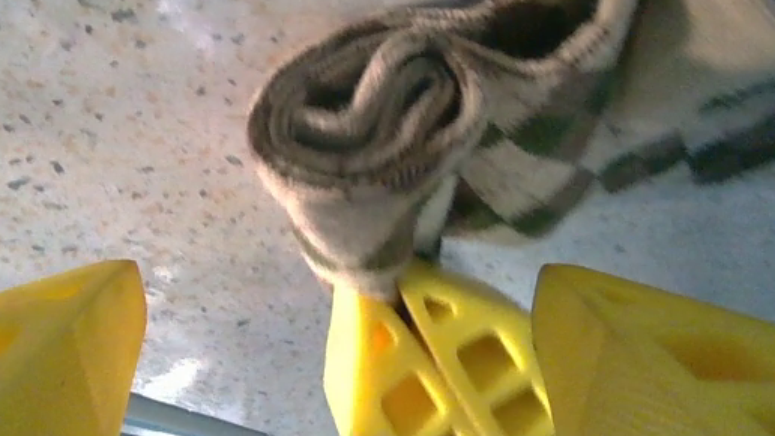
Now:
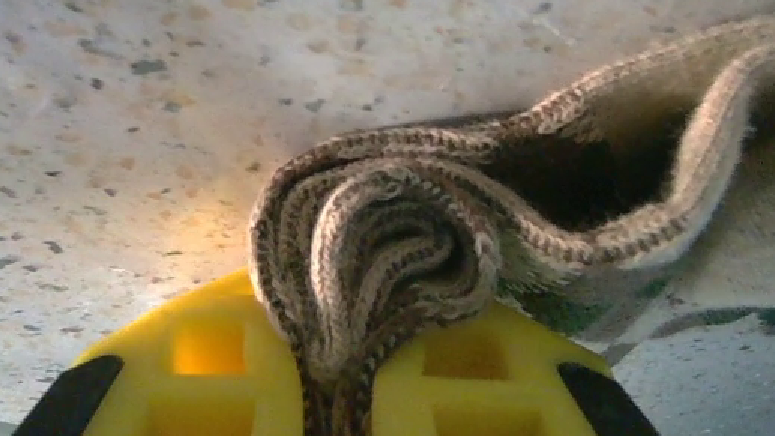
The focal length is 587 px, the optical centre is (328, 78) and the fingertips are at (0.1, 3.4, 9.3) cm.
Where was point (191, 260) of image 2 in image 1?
[160, 177]
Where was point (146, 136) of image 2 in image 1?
[123, 68]
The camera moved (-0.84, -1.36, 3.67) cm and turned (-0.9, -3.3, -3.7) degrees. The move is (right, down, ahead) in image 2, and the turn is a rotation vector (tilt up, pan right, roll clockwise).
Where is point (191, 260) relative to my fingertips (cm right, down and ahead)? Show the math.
Match in image 1: (160, 177)
Lens distortion: small
With the camera's turn undone = (160, 177) rotated by (0.9, 3.3, 3.7) degrees = (191, 156)
Parallax in y = 156 - 260 = -104 px
Pixels from centre = 156 - 78 = 78 px
Depth = (focal length * move down - pixels from centre * move ahead) / parallax = (587 * (-1.36) - 78 * 3.67) / (-104) = (-798.32 - 286.26) / (-104) = -1084.58 / (-104) = 10.4 cm
Right of the camera = (x - centre x) * depth / focal length = (191 - 328) * 10.4 / 587 = -2.4 cm
Down from the camera = (y - centre y) * depth / focal length = (260 - 78) * 10.4 / 587 = 3.2 cm
From the fingertips = (right, down, depth) - fingertips = (-2.4, 3.2, 10.4) - (0.1, 3.4, 9.3) = (-2.5, -0.2, 1.1) cm
Between the fingers? maybe
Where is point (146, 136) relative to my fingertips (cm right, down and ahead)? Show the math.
Match in image 1: (123, 68)
Lens distortion: small
With the camera's turn undone = (123, 68) rotated by (0.9, 3.3, 3.7) degrees = (161, 47)
Parallax in y = 47 - 136 = -89 px
Pixels from centre = 47 - 78 = -31 px
Depth = (focal length * move down - pixels from centre * move ahead) / parallax = (587 * (-1.36) - (-31) * 3.67) / (-89) = (-798.32 - (-113.77)) / (-89) = -684.55 / (-89) = 7.7 cm
Right of the camera = (x - centre x) * depth / focal length = (146 - 328) * 7.7 / 587 = -2.4 cm
Down from the camera = (y - centre y) * depth / focal length = (136 - 78) * 7.7 / 587 = 0.8 cm
From the fingertips = (right, down, depth) - fingertips = (-2.4, 0.8, 7.7) - (0.1, 3.4, 9.3) = (-2.5, -2.6, -1.6) cm
Between the fingers? no
